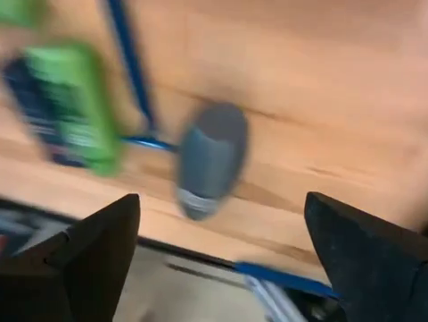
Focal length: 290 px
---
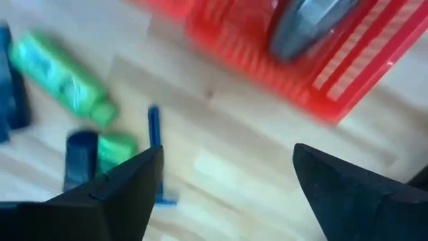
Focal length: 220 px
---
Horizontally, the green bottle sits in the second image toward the left.
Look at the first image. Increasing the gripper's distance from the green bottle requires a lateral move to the right.
